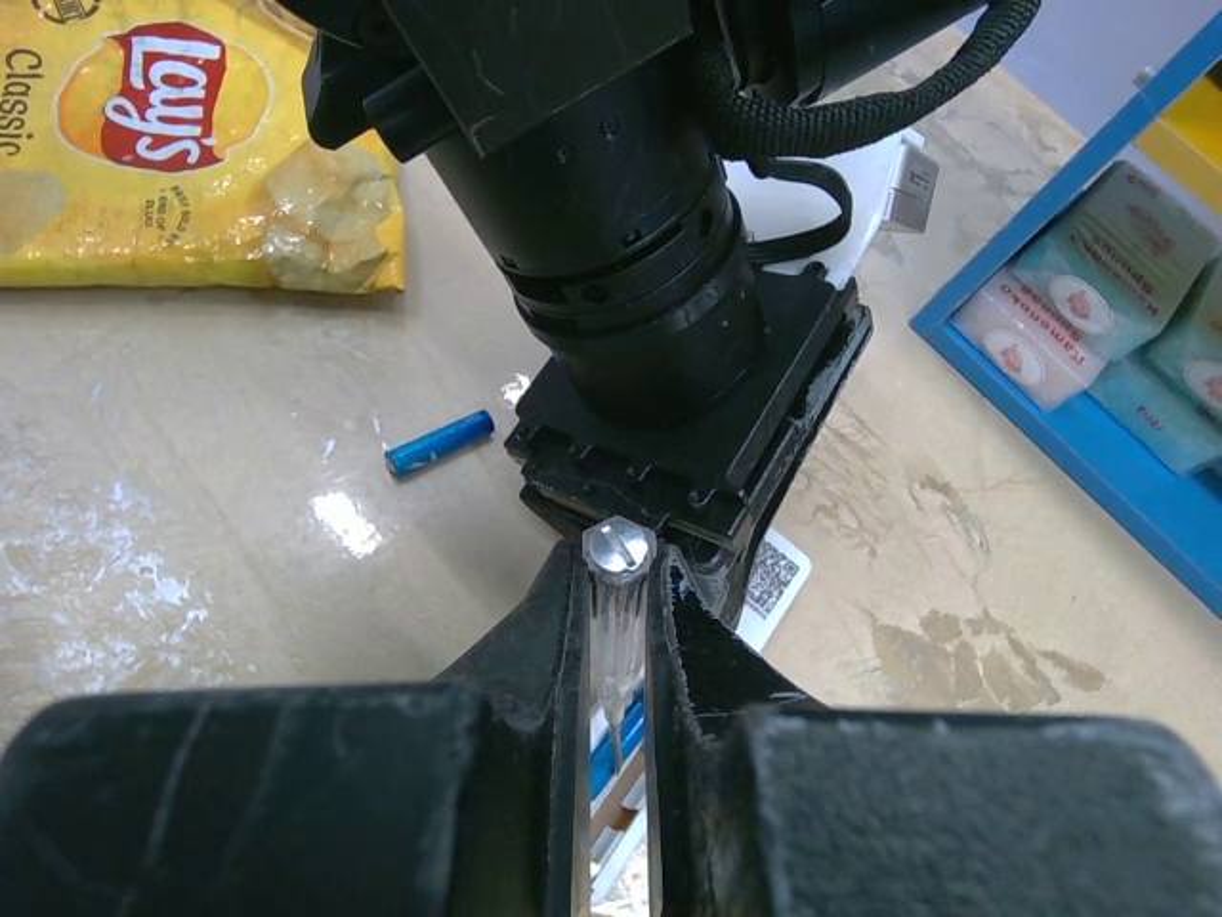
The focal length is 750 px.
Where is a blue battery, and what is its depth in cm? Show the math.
Location: (405, 459)
Opposite edges: (387, 467), (491, 422)
Apparent size = √((491 − 387)² + (467 − 422)²) = 113 px
Physical size ≈ 4.3 cm
Depth = focal length × physical size ÷ apparent size = 750 × 4.3 ÷ 113 = 28.5 cm
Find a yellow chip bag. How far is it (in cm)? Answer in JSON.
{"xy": [163, 163], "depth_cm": 28.5}
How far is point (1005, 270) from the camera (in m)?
0.37
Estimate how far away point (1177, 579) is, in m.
0.37
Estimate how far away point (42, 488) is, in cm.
24.7
